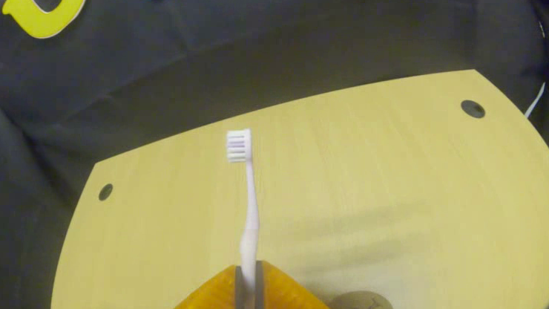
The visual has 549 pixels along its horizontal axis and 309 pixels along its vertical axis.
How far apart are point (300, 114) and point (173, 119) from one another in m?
0.364

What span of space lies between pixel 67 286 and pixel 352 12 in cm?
98.4

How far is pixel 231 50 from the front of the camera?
471mm

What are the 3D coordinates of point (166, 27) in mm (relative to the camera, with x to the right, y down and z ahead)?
(-223, -322, 412)

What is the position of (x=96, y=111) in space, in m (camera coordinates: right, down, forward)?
(-0.552, -0.168, 0.584)

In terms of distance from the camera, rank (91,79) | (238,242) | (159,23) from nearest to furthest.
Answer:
(238,242), (159,23), (91,79)

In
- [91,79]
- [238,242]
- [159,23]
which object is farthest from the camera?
[91,79]

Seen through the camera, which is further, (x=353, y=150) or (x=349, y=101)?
(x=349, y=101)

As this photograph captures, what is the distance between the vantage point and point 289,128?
0.508 m

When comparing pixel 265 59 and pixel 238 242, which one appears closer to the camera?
pixel 238 242

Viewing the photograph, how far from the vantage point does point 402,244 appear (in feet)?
0.862

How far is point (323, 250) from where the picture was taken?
11.57 inches

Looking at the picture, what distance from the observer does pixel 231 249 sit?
33.4 centimetres

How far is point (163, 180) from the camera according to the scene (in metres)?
0.513

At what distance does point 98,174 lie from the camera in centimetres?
65.9

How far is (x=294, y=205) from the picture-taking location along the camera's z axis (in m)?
0.363

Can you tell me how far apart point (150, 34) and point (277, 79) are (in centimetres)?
32.2

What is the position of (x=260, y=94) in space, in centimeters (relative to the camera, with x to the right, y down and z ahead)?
(-3.3, -16.8, 57.1)

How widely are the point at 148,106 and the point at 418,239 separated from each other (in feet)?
2.298

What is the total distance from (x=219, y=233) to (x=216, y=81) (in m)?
0.394

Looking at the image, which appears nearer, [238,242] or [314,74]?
[238,242]

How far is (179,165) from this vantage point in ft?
1.756

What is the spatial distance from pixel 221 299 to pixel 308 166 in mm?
337
